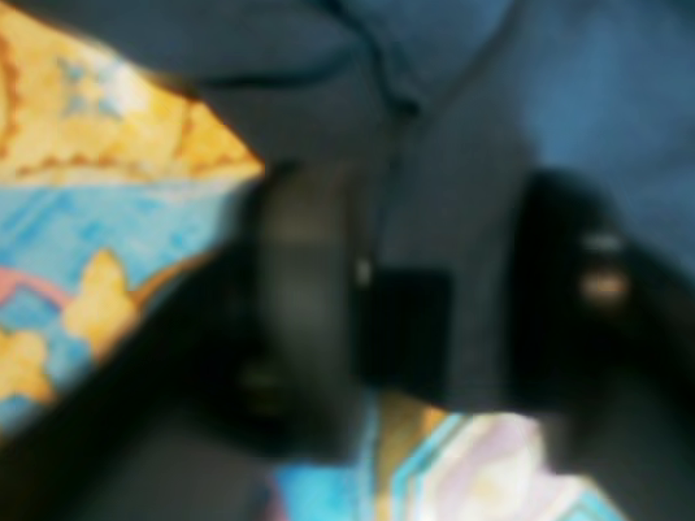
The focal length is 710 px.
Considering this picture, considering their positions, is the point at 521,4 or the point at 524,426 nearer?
the point at 521,4

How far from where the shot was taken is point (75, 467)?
0.065 m

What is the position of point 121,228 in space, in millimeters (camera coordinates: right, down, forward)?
(-38, -6, 128)

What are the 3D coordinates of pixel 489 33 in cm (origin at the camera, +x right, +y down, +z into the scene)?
(2.3, -3.6, 11.1)

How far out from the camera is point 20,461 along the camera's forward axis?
0.065 m

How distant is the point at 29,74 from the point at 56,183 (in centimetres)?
1.8

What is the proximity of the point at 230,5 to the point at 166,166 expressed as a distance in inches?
1.22

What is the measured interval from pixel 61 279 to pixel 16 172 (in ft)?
0.064

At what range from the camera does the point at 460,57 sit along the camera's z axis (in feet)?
0.364

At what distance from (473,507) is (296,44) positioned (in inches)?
3.57

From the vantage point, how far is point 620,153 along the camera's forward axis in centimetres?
11.4

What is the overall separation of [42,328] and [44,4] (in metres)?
0.053

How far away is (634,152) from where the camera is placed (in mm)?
115

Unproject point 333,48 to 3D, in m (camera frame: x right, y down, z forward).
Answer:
(-0.002, -0.033, 0.111)

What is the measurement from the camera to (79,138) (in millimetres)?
127

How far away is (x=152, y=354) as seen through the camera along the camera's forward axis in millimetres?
79

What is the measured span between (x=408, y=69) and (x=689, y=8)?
1.93 inches

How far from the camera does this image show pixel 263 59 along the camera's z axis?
112mm

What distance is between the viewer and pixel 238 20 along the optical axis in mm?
111
